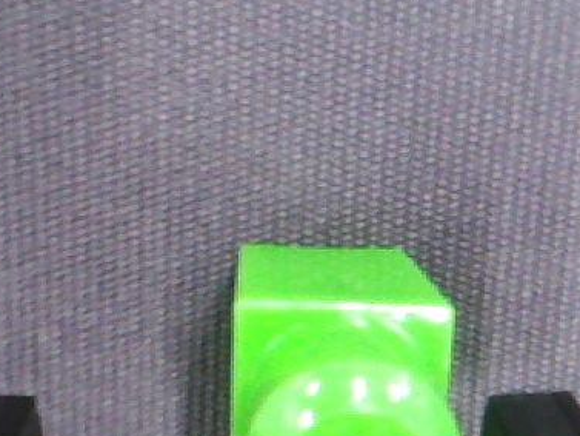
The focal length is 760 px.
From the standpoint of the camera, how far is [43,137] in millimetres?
134

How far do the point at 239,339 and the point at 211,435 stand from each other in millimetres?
47

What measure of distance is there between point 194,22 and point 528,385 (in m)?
0.09

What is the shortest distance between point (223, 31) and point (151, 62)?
14mm

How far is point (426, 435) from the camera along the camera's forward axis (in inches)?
3.64

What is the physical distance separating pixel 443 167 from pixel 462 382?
0.135 feet

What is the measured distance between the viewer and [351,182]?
13.8 cm

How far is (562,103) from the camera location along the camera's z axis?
135mm

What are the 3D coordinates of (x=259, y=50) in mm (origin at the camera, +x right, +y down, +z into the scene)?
(-5, -29, 133)

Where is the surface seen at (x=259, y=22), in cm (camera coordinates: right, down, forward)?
(-0.5, -3.4, 13.2)

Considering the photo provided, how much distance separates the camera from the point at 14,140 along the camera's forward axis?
0.438 ft

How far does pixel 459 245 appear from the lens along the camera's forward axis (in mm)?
140

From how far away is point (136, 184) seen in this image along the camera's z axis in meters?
0.14

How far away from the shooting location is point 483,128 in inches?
5.34

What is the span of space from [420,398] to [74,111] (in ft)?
0.26

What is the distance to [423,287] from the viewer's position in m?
0.12

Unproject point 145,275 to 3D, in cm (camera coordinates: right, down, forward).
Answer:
(-2.7, 1.1, 14.0)

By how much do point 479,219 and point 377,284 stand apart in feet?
0.10
